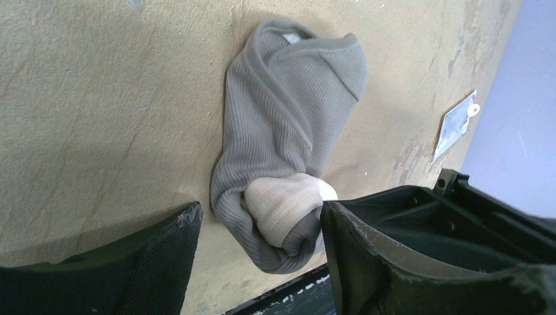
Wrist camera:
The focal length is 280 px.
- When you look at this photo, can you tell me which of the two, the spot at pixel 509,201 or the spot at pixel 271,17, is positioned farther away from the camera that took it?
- The spot at pixel 509,201
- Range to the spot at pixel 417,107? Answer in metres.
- About 0.344 m
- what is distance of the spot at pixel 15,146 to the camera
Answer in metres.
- About 0.090 m
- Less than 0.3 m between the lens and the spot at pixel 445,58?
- No
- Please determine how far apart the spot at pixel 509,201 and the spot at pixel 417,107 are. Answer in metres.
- About 0.495 m
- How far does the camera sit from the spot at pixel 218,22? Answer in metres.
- About 0.127 m
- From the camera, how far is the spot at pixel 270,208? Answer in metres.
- About 0.144 m
